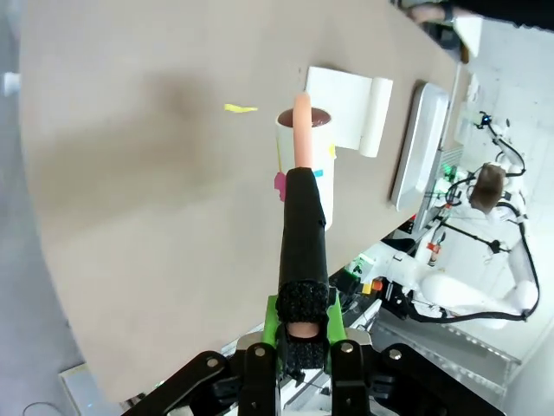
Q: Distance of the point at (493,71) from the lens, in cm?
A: 267.2 centimeters.
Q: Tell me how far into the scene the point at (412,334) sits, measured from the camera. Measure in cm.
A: I'd estimate 355.6 centimeters.
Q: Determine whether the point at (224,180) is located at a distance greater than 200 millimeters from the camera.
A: Yep
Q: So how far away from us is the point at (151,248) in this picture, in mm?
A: 318 millimeters from the camera.
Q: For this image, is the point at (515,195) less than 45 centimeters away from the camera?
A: Nope
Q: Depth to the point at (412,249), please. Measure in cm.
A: I'd estimate 227.8 centimeters.
